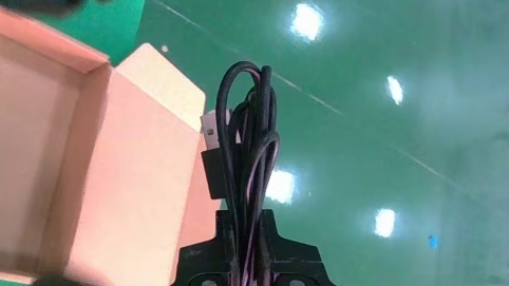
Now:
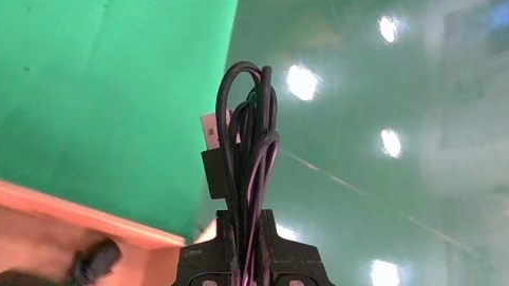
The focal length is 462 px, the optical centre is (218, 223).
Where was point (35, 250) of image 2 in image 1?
out of view
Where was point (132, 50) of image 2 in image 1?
out of view
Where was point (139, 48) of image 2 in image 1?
out of view
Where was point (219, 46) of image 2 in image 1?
out of view
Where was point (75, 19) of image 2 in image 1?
out of view
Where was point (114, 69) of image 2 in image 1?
out of view
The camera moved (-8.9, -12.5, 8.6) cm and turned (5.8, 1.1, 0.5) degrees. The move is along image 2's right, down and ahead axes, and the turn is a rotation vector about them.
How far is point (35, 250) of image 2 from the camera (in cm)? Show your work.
Same point in image 1: out of view, so can't triangulate
Estimated depth ≈ 35.8 cm
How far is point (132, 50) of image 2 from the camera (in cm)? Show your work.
Same point in image 1: out of view, so can't triangulate
Estimated depth ≈ 45.0 cm
